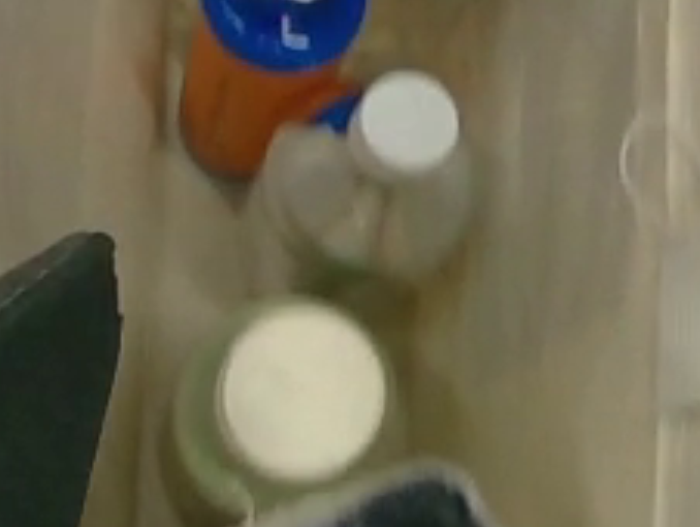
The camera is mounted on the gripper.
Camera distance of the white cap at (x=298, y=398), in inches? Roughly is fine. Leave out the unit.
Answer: 13
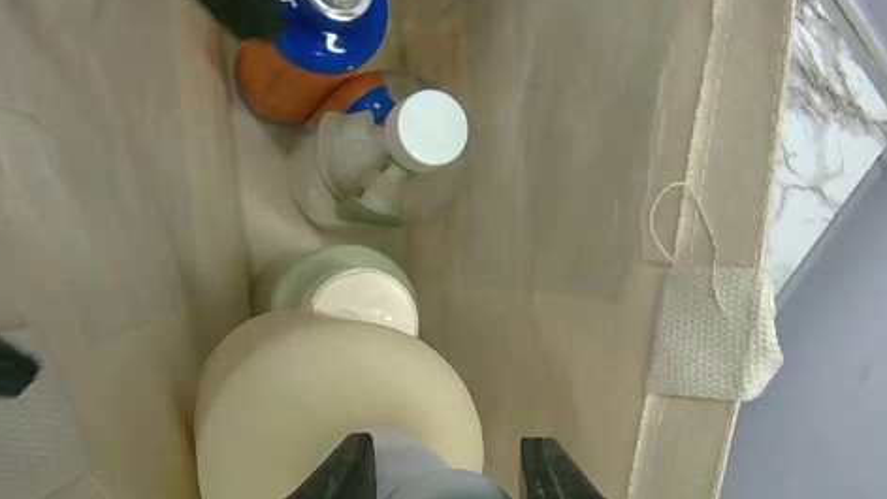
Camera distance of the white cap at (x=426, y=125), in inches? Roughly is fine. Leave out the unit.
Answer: 12
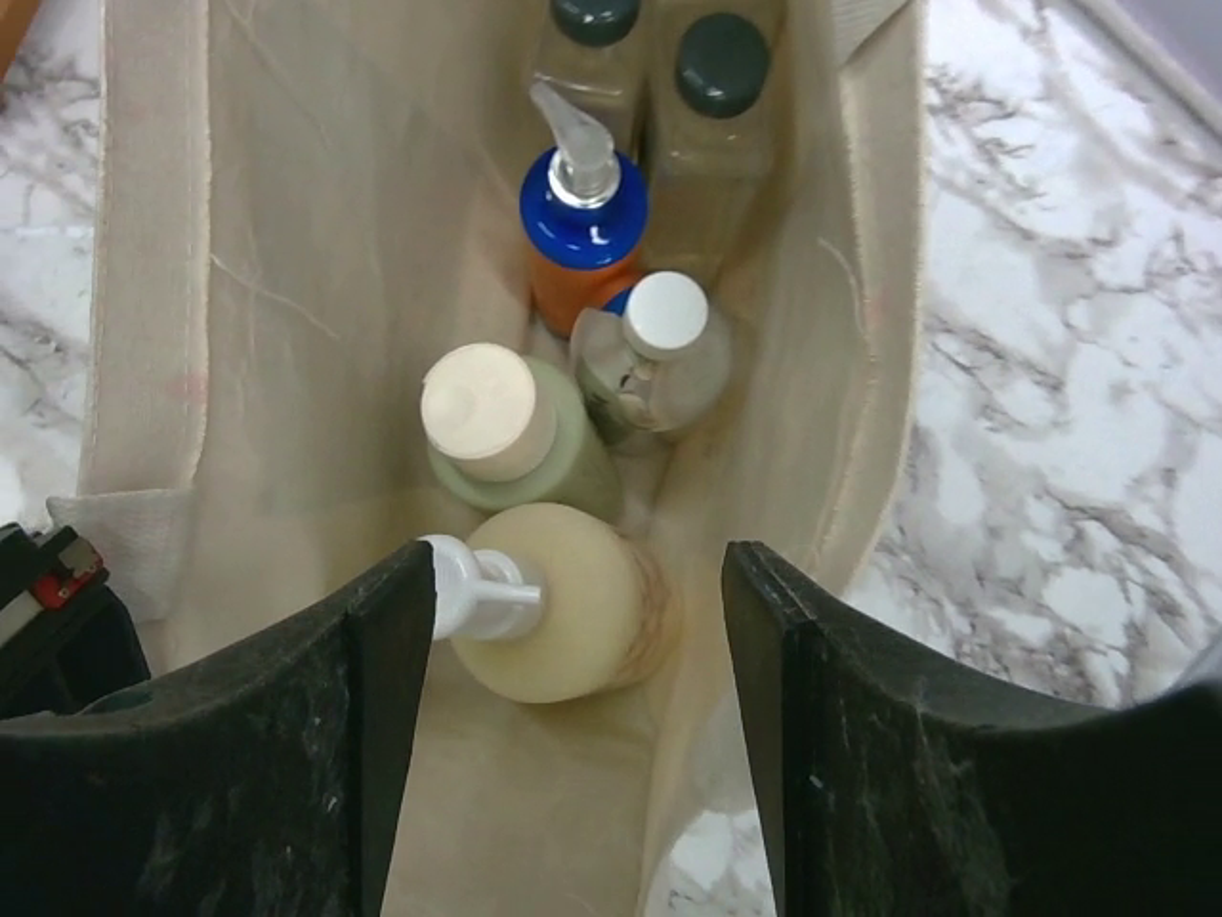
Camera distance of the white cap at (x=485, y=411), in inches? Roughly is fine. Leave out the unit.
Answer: 11
